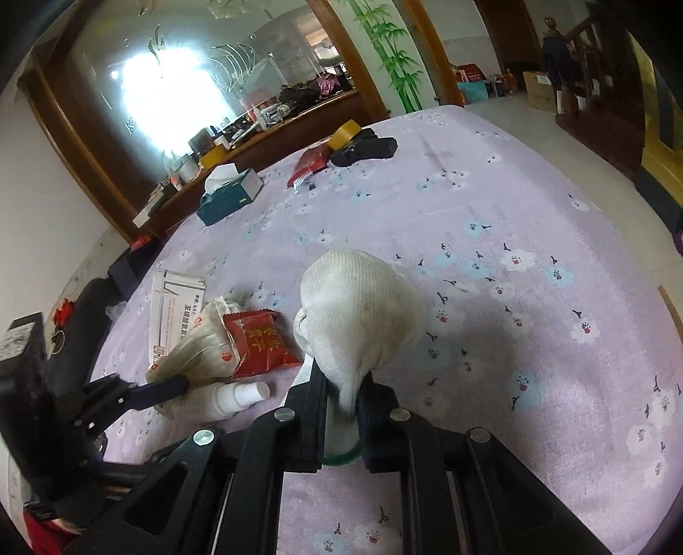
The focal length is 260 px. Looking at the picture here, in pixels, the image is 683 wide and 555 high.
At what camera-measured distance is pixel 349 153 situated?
38.7cm

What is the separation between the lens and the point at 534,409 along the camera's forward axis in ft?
0.319

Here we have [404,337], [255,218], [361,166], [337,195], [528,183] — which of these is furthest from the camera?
[255,218]

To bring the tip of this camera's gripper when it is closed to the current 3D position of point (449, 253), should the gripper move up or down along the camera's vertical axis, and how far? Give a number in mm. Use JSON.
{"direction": "up", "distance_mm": 69}

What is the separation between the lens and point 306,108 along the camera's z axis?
66.5cm

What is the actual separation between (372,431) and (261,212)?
0.434 metres

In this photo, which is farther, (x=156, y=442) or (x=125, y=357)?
(x=125, y=357)

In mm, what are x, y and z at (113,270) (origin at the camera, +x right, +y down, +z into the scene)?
(-1143, -128, 979)

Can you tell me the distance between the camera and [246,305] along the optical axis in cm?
27.1

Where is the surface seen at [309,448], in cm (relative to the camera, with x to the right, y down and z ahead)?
(-0.8, 4.4, 6.6)

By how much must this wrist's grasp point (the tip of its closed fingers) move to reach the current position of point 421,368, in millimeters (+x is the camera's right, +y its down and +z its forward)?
(49, 7, 17)

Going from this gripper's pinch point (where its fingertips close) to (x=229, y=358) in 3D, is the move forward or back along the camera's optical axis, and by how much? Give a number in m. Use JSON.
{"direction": "forward", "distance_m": 0.071}

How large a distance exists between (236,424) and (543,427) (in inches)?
8.10

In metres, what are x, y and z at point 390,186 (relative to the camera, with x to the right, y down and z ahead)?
(0.066, -0.133, 0.297)

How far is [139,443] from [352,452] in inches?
11.50

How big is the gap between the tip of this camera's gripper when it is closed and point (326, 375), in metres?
0.033

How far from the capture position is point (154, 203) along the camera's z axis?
3.070ft

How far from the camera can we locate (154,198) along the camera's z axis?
3.107 feet

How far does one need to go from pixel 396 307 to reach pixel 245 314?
14.6 centimetres

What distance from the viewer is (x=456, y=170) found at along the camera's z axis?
0.856ft

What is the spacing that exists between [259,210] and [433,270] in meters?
0.364

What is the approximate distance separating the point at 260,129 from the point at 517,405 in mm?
964

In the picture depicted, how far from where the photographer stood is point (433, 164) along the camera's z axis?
29.1 centimetres

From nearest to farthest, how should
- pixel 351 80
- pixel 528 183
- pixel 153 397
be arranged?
1. pixel 153 397
2. pixel 528 183
3. pixel 351 80

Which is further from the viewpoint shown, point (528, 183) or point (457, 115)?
point (457, 115)

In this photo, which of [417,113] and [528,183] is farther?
[417,113]

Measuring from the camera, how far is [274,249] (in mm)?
321
